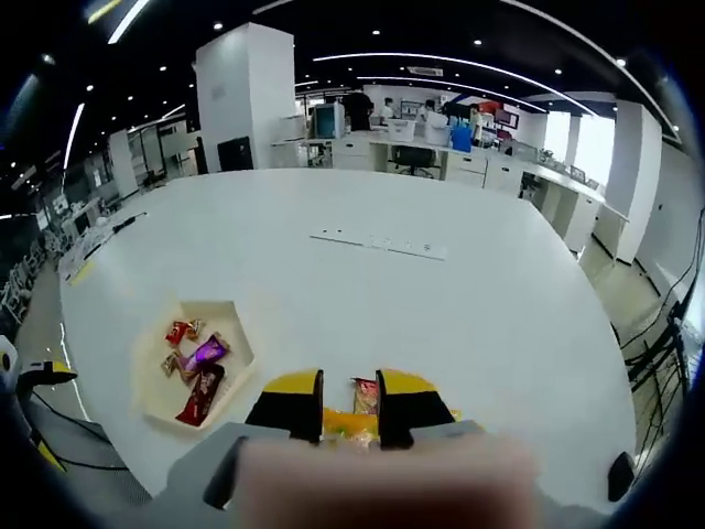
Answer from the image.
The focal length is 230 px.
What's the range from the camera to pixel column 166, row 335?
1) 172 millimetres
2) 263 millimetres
2)
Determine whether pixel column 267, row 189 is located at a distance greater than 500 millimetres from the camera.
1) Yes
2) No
1)
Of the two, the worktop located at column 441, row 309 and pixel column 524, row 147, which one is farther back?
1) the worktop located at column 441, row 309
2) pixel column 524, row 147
2)
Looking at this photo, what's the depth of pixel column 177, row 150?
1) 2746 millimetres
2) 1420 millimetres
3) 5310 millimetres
3)
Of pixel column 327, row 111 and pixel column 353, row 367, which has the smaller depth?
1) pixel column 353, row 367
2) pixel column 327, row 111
1)
